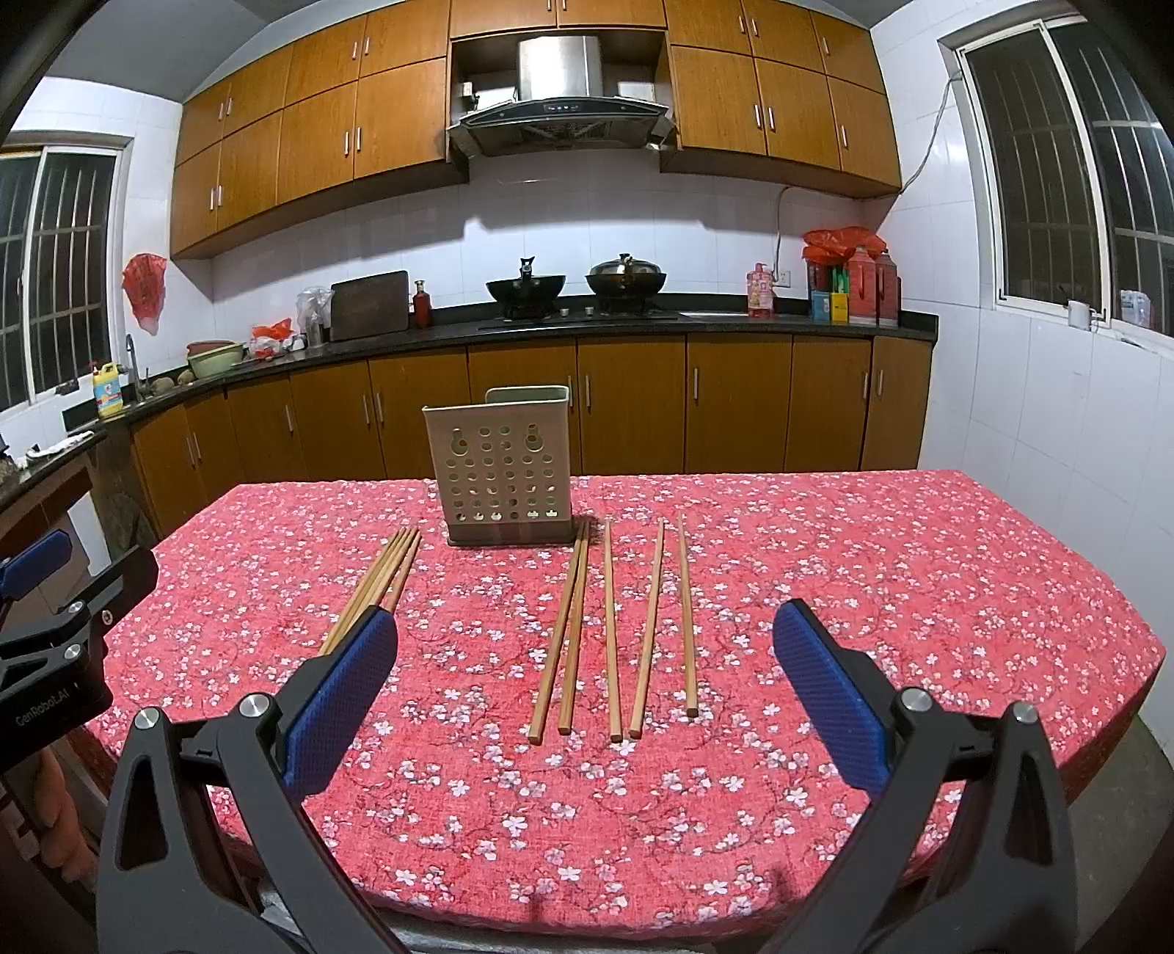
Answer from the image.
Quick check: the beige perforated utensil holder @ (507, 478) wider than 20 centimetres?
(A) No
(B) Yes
A

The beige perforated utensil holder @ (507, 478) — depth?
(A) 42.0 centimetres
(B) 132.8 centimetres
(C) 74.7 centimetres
A

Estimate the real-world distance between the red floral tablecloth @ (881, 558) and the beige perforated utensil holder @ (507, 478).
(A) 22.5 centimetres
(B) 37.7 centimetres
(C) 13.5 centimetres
B

